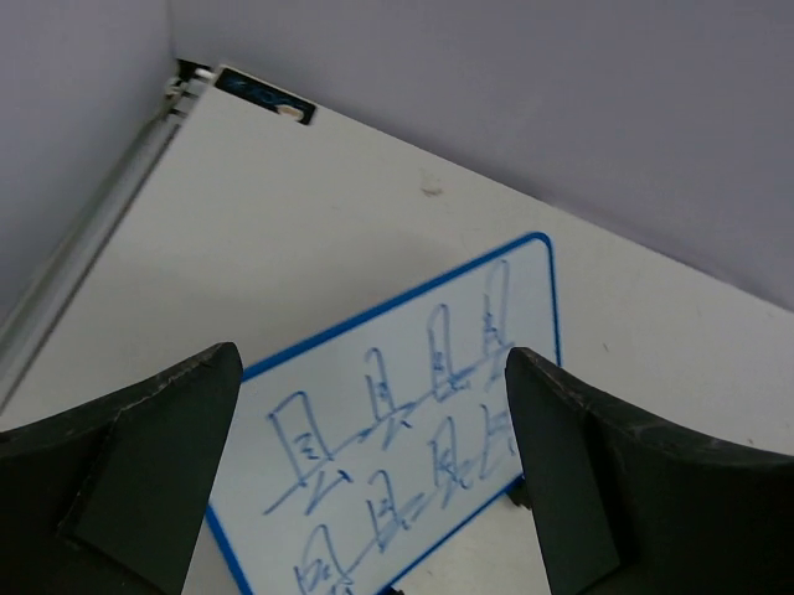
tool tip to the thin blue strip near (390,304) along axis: 10.9cm
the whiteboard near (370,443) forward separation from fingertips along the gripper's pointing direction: 4.8cm
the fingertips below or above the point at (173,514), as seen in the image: above
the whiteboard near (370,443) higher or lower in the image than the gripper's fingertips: lower
